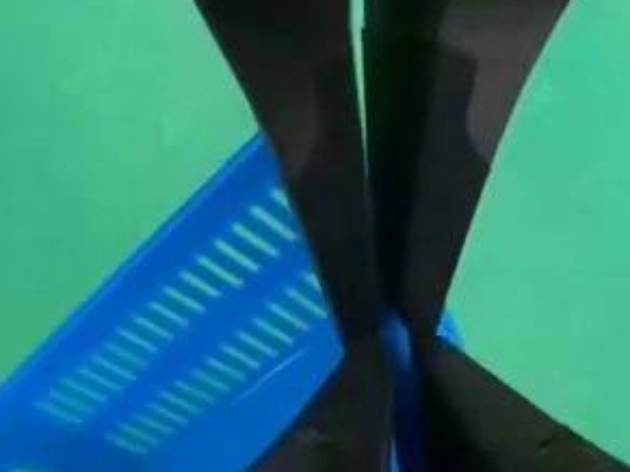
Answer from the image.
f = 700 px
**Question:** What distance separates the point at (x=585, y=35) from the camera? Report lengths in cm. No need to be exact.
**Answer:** 43 cm.

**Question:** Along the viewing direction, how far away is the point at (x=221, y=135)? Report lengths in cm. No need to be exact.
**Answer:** 40 cm.

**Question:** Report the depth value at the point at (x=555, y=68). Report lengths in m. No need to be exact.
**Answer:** 0.42 m.

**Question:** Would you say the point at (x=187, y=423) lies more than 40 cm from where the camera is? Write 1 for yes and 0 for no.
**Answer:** 0

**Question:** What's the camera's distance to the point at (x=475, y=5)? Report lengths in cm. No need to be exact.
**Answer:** 8 cm.

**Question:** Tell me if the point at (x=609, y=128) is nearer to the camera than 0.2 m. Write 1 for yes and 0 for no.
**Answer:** 0

